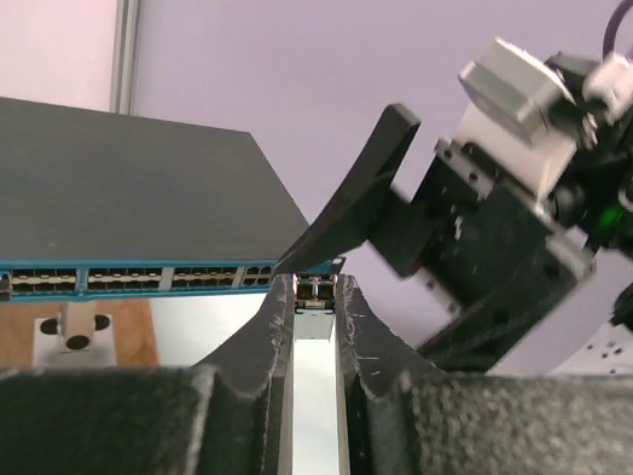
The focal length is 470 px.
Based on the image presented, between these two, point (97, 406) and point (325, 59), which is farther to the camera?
point (325, 59)

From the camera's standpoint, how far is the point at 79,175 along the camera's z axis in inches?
18.14

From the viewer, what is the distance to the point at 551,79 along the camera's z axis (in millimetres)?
207

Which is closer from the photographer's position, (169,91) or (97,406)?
(97,406)

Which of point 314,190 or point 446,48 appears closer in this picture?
point 446,48

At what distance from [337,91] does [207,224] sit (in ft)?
1.320

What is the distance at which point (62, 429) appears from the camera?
3.2cm

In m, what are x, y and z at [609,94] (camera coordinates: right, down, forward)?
(0.136, -0.066, 0.215)

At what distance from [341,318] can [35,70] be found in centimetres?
77.1

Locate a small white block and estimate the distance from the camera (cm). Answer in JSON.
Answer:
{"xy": [75, 331], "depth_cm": 58.4}

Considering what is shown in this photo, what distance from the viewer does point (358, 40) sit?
0.722m

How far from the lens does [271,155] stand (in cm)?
85.5

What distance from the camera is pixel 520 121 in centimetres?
21.6

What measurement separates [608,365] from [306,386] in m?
0.413

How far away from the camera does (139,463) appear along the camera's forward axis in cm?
3.2

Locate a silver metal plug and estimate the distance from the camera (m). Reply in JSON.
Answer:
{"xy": [315, 313], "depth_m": 0.125}

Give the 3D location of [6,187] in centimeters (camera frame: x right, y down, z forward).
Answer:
(-26.9, -4.3, 40.9)

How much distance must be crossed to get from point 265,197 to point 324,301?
43.4cm

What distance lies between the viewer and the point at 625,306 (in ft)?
1.544
